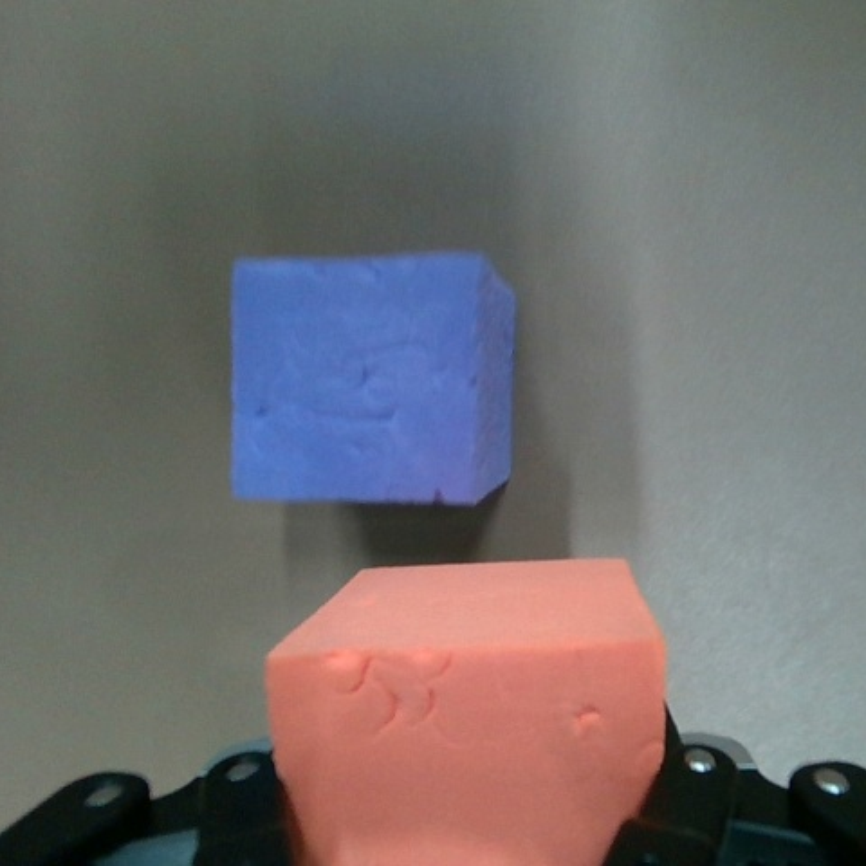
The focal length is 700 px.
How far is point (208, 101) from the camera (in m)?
0.224
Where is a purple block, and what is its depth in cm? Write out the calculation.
Position in the image: (372, 361)
Edges: (374, 258), (374, 502)
Apparent size = 502 − 258 = 244 px
Real size ≈ 5.6 cm
Distance = focal length × real size / apparent size = 700 × 5.6 / 244 = 16.1 cm
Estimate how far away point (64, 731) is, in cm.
23.9
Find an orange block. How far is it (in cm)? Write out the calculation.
Position in the image: (468, 717)
Edges: (269, 712), (663, 712)
Apparent size = 663 − 269 = 394 px
Real size ≈ 5.9 cm
Distance = focal length × real size / apparent size = 700 × 5.9 / 394 = 10.5 cm
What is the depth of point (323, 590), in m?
0.229
